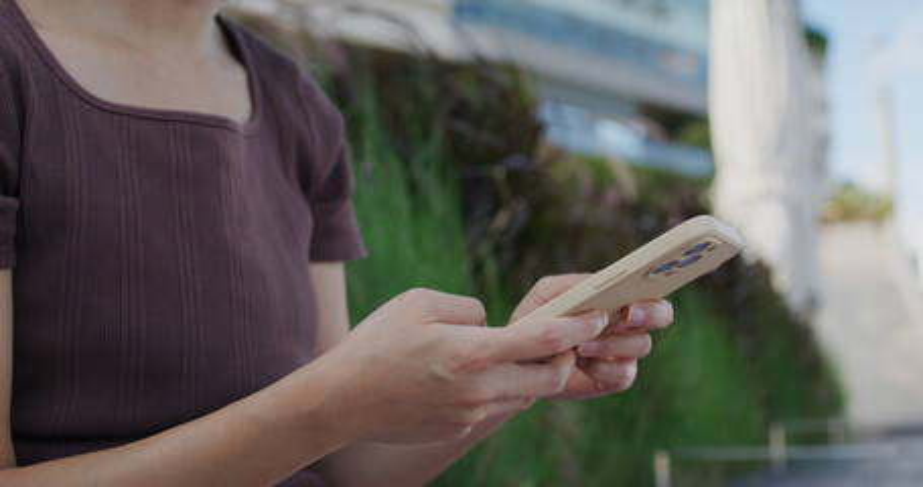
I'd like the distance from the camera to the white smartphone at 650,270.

74.4 centimeters.

